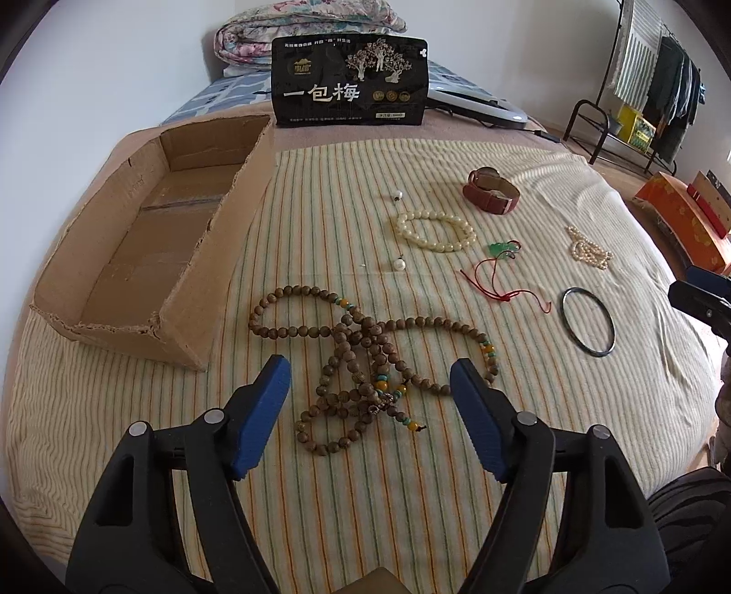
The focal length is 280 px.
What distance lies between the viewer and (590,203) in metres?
0.303

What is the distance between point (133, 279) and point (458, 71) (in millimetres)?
1846

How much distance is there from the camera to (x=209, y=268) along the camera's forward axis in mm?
145

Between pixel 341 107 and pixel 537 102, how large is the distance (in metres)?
1.927

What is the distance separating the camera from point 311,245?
8.50 inches

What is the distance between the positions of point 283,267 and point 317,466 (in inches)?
5.41

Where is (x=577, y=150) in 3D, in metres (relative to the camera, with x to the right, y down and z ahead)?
(1.409, -0.926, 1.326)

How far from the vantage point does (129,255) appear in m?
0.196

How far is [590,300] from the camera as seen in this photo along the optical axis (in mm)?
201

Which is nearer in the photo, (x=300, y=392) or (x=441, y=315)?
(x=300, y=392)

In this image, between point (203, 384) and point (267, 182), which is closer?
point (203, 384)

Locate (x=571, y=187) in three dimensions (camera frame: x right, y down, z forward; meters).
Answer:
(0.302, -0.150, 0.317)

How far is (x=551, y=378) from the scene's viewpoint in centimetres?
15.8

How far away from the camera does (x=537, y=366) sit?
0.537ft

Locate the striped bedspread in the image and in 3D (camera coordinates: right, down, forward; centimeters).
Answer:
[388,494], at (1.1, 10.9, 12.0)

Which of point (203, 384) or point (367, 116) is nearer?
point (203, 384)

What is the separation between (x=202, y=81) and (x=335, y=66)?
818 mm

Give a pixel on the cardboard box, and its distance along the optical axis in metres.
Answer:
(136, 255), 0.196 metres

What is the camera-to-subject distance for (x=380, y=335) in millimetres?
161
